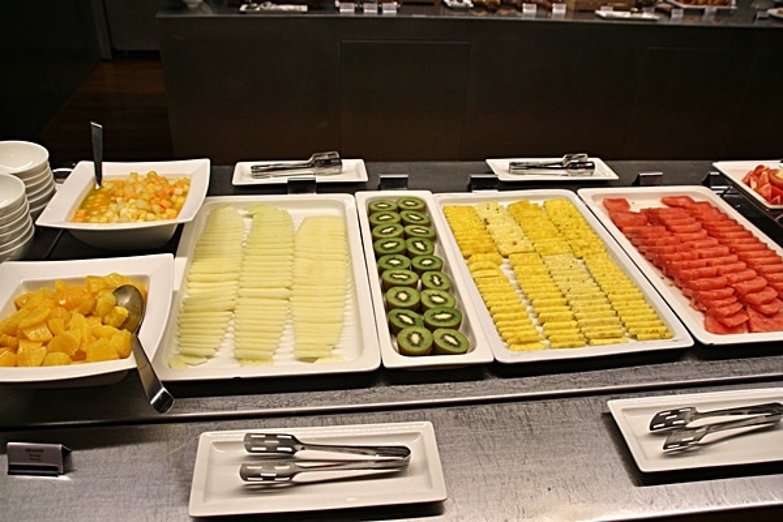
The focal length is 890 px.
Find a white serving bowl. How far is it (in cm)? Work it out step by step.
Location: (124, 230)
Edge pixels: (35, 221), (206, 189)
Span in the image = sqrt((206 - 35)**2 + (221 - 189)**2) = 174 px
Actual span ~ 33.3 cm
Distance from the camera = focal length * actual span / span in the image = 890 * 33.3 / 174 = 170.3 cm
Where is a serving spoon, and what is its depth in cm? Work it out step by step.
Location: (138, 354)
Edge pixels: (123, 285), (162, 413)
Span in the image = sqrt((162 - 123)**2 + (413 - 285)**2) = 134 px
Actual span ~ 20.3 cm
Distance from the camera = focal length * actual span / span in the image = 890 * 20.3 / 134 = 134.8 cm
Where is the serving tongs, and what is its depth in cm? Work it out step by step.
Location: (312, 466)
Edge pixels: (239, 473), (407, 462)
Span in the image = sqrt((407 - 239)**2 + (473 - 462)**2) = 168 px
Actual span ~ 24.2 cm
Distance from the camera = focal length * actual span / span in the image = 890 * 24.2 / 168 = 128.2 cm
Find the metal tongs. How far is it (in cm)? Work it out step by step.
Location: (296, 466)
Edge pixels: (240, 466), (410, 458)
Span in the image = sqrt((410 - 240)**2 + (466 - 458)**2) = 170 px
Actual span ~ 24.8 cm
Distance from the camera = focal length * actual span / span in the image = 890 * 24.8 / 170 = 129.8 cm
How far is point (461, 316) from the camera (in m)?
1.576
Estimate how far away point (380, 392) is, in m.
1.440
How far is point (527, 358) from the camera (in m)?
1.473
